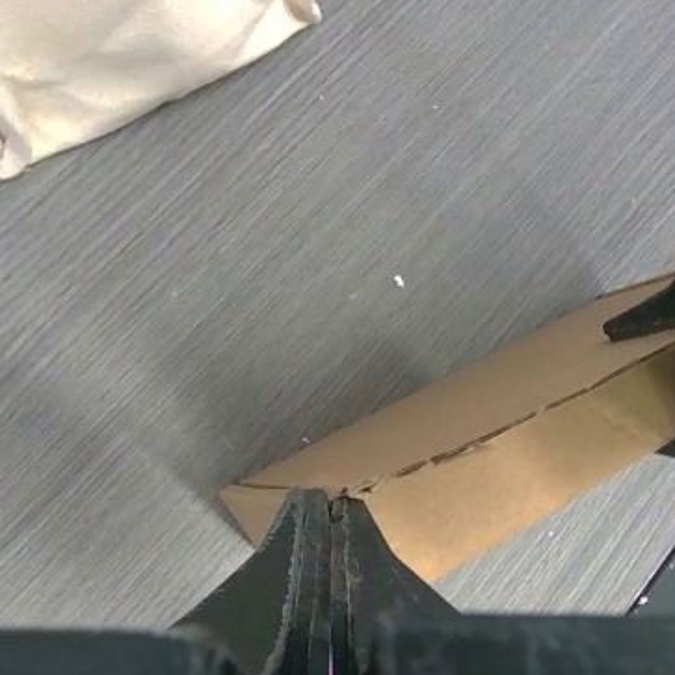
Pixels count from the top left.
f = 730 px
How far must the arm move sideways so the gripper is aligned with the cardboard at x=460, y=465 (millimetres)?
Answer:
30mm to the right
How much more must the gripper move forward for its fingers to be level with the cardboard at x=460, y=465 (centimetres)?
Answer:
1.5cm
